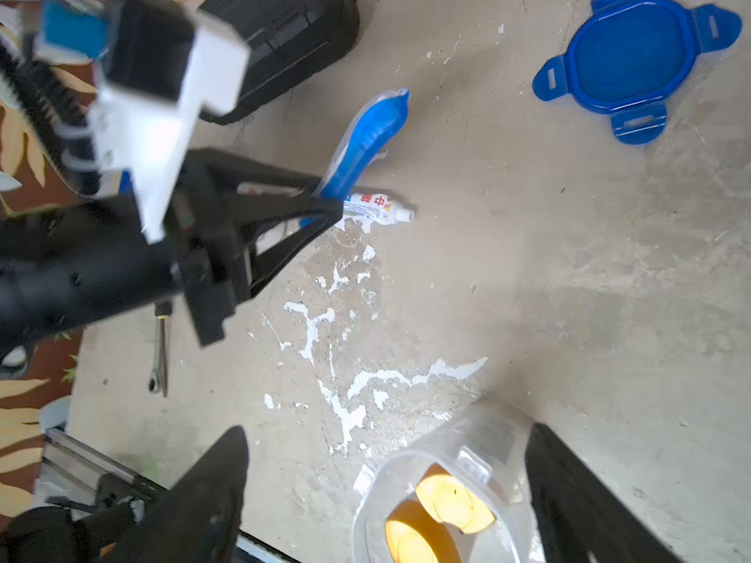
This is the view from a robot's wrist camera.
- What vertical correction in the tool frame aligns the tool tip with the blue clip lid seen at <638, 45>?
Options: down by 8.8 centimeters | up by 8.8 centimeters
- up by 8.8 centimeters
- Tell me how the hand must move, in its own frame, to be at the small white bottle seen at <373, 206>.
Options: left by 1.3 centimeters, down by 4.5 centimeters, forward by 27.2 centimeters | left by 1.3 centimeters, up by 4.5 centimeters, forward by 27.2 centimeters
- left by 1.3 centimeters, down by 4.5 centimeters, forward by 27.2 centimeters
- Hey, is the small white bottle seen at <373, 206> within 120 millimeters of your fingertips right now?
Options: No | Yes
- No
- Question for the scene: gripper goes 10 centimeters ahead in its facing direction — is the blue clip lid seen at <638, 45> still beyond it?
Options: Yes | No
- Yes
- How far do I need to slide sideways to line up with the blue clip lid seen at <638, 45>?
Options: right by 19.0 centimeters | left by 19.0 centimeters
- right by 19.0 centimeters
